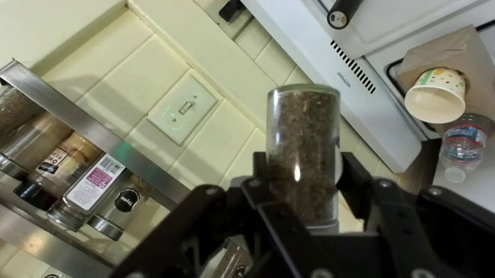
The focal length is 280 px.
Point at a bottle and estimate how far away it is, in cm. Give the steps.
Position in the image: (303, 143)
Edge pixels: (266, 157), (340, 157)
Span in the image = 340 - 266 = 74 px
Physical span ~ 4.0 cm
Distance from the camera = focal length * physical span / span in the image = 280 * 4.0 / 74 = 15.1 cm
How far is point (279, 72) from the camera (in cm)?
62.5
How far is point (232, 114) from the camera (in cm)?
54.3
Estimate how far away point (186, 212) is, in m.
0.10
